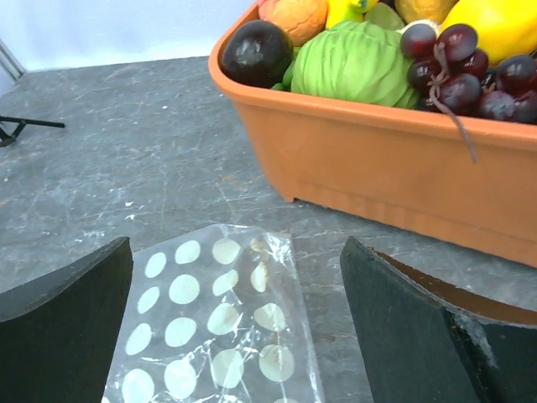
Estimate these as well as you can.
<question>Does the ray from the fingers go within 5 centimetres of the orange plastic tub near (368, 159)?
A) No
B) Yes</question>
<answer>A</answer>
